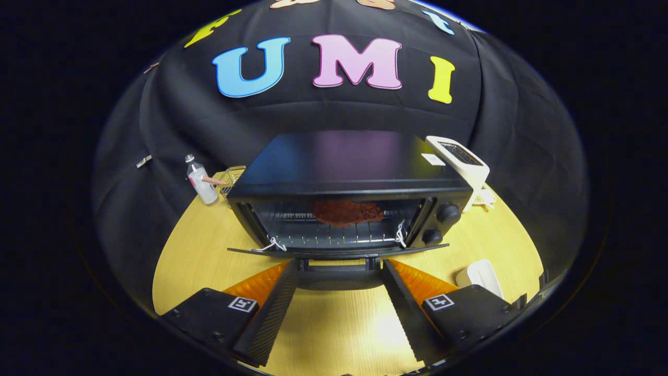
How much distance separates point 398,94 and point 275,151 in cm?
60.4

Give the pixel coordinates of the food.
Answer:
(348,212)

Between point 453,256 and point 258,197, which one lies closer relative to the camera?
point 258,197

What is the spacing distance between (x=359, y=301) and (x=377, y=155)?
10.48 inches

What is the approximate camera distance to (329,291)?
0.792ft

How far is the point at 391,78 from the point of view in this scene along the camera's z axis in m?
0.501

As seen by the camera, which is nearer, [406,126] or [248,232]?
[248,232]

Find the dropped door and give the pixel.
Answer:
[338, 251]

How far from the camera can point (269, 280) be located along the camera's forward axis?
0.103 metres

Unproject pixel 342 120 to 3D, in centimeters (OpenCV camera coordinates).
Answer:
(1.3, -34.0, 62.0)

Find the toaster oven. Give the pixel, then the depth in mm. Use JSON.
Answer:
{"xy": [344, 177], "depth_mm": 195}

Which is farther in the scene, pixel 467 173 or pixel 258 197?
pixel 467 173

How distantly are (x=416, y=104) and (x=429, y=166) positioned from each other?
590 mm

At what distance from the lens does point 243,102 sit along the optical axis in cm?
49.0

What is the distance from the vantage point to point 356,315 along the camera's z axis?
20.2 centimetres

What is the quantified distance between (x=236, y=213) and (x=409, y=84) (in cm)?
77.7

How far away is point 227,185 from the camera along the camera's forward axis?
0.388 metres

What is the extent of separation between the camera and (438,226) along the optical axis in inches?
9.11

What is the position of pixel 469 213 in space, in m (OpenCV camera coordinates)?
(0.364, 0.058, 0.372)

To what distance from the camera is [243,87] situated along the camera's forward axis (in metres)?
0.445
